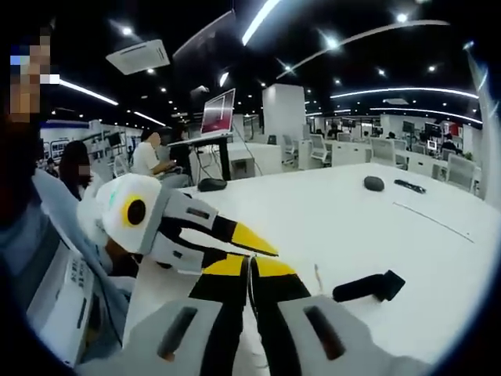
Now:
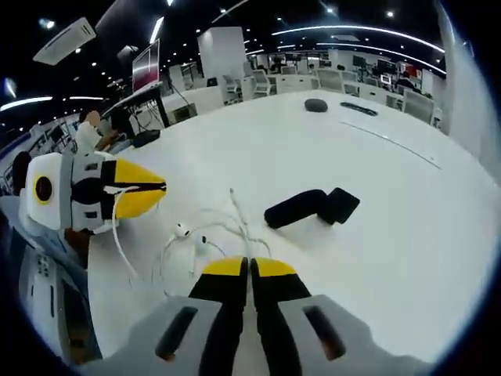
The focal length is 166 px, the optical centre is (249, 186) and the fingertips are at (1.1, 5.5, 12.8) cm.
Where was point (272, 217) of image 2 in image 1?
[338, 293]
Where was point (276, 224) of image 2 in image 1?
[340, 299]
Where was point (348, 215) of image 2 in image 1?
[395, 293]
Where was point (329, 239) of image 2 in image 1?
[379, 314]
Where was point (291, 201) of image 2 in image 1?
[356, 283]
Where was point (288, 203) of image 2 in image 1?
[353, 284]
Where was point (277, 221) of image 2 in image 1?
[341, 297]
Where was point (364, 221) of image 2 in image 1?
[409, 300]
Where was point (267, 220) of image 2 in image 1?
[333, 295]
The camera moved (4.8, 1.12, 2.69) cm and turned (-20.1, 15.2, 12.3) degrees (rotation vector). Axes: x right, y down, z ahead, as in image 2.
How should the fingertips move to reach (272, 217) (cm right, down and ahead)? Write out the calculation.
Same point in image 1: (338, 293)
Lens distortion: too large to triangulate
Estimated depth: about 14.6 cm
Right of the camera = (x - centre x) * depth / focal length = (272 - 249) * 14.6 / 166 = 2.0 cm
Down from the camera = (y - centre y) * depth / focal length = (217 - 186) * 14.6 / 166 = 2.7 cm
Offset = (right, down, depth) - fingertips = (2.0, 2.7, 14.6) - (1.1, 5.5, 12.8) = (0.9, -2.8, 1.8) cm
Between the fingers? no
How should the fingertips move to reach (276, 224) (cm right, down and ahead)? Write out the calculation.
Same point in image 1: (340, 299)
Lens distortion: too large to triangulate
Estimated depth: about 14.7 cm
Right of the camera = (x - centre x) * depth / focal length = (276 - 249) * 14.7 / 166 = 2.4 cm
Down from the camera = (y - centre y) * depth / focal length = (224 - 186) * 14.7 / 166 = 3.4 cm
Offset = (right, down, depth) - fingertips = (2.4, 3.4, 14.7) - (1.1, 5.5, 12.8) = (1.3, -2.1, 1.9) cm
Between the fingers? no
